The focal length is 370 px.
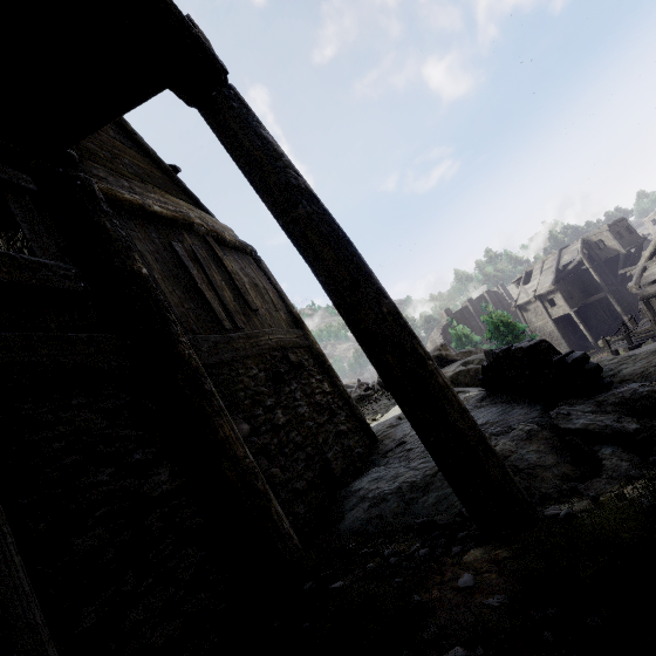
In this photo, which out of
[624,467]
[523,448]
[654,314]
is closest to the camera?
[624,467]

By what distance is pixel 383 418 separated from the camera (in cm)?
1136

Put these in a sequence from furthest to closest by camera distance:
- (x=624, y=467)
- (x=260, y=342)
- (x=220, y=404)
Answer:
1. (x=260, y=342)
2. (x=220, y=404)
3. (x=624, y=467)

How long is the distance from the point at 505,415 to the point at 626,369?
5.09 feet

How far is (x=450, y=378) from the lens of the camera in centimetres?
1416

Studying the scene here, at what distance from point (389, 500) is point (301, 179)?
11.4ft

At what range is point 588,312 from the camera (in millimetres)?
40696

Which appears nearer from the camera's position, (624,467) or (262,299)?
(624,467)

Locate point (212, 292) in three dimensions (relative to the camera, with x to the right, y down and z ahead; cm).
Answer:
(-180, -56, 578)

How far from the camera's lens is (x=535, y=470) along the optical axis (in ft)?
11.8

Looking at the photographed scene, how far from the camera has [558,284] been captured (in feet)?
125

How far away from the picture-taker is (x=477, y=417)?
601cm

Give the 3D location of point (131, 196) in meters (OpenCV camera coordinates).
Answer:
(-2.76, -1.85, 5.16)

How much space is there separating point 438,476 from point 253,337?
10.9 ft

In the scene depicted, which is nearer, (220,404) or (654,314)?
(220,404)

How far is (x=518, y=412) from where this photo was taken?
206 inches

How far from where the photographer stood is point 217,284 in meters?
5.99

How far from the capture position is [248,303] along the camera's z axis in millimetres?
6463

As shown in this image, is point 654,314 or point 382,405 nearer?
point 382,405

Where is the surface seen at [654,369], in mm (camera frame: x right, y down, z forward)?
(3785, 480, 4427)

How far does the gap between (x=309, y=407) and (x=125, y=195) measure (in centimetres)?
428

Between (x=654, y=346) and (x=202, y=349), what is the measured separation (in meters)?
5.80

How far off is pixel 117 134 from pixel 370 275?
18.2 feet
